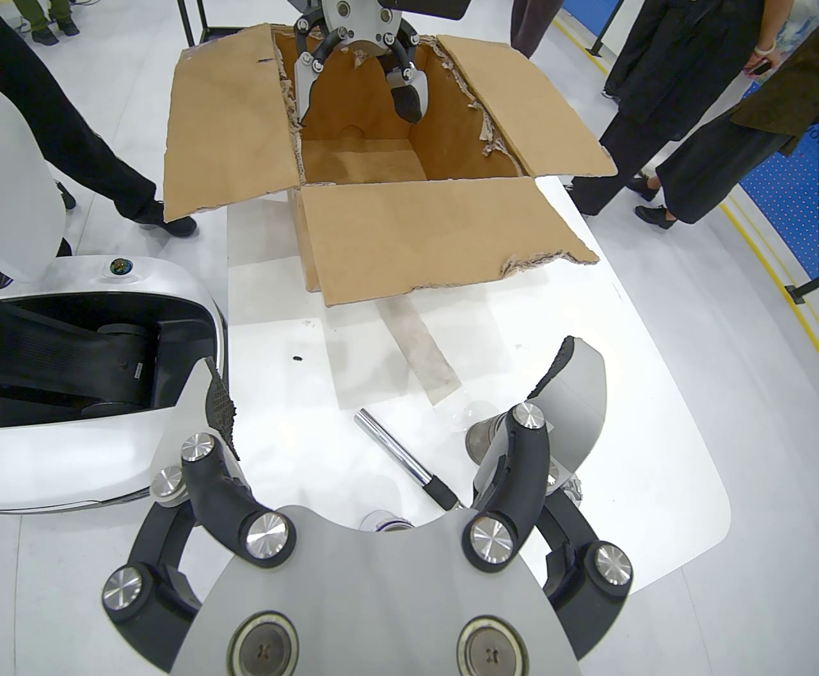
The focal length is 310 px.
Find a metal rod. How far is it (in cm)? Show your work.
Pixel: (368, 423)
Endpoints: (357, 413), (429, 482)
Apparent size = sqrt((429 - 357)^2 + (482 - 413)^2) = 100 px
Real size ≈ 10.3 cm
Depth = focal length * real size / apparent size = 310 * 10.3 / 100 = 31.9 cm
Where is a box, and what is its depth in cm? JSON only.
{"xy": [397, 205], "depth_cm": 24.8}
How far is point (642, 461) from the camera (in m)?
0.372
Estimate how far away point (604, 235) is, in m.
1.611
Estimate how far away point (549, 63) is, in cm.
246.9
